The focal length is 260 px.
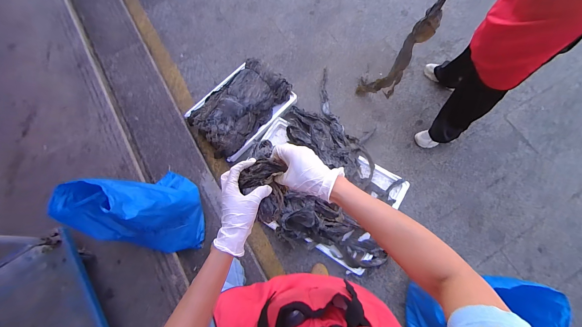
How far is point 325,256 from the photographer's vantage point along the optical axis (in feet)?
4.811

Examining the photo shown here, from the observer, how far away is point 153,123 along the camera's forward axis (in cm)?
158.4

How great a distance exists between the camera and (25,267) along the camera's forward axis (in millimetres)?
1078

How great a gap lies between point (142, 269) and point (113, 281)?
13.8cm

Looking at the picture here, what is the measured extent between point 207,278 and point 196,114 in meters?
1.298

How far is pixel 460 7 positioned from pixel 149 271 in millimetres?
2581

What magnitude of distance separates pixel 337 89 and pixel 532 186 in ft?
4.344

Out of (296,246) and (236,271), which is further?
(296,246)

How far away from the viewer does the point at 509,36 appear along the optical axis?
3.325 ft

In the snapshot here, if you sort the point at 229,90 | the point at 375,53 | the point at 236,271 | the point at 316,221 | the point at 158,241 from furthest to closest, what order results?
the point at 375,53 → the point at 229,90 → the point at 316,221 → the point at 158,241 → the point at 236,271

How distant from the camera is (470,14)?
185.8 centimetres

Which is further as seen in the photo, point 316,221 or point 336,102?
point 336,102

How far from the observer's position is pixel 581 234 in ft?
4.892

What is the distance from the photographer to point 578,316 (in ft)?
4.489

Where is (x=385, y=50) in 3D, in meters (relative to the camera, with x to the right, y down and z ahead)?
(0.668, -0.794, 1.823)

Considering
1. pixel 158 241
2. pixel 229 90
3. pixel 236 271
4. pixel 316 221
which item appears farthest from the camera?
pixel 229 90

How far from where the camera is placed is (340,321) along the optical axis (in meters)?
0.481

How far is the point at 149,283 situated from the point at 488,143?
6.859 ft

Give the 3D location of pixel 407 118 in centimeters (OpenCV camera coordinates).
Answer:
(75.8, -29.4, 168.7)

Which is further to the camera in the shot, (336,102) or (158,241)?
(336,102)

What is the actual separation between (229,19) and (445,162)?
1.798 meters

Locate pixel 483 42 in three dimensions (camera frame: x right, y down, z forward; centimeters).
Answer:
(83.3, -52.5, 112.1)

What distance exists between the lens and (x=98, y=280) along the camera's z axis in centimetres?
119.9
